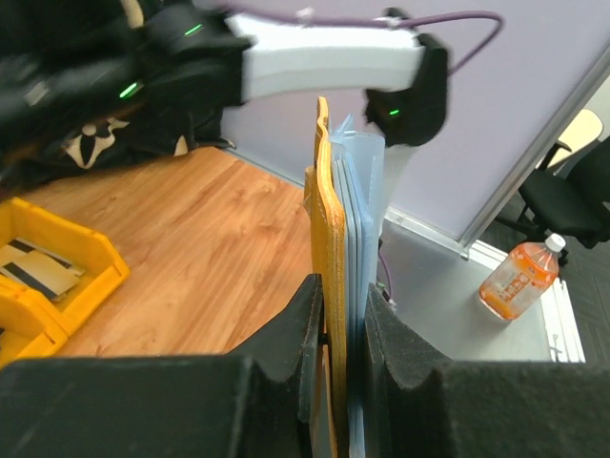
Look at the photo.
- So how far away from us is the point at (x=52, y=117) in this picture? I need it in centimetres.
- 29.8 centimetres
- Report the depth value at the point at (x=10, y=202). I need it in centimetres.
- 59.0 centimetres
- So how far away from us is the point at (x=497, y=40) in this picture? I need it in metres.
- 0.705 metres
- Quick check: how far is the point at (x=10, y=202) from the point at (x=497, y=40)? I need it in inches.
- 31.6 inches
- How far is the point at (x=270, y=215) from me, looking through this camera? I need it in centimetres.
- 83.9 centimetres
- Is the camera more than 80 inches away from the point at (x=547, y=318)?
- no
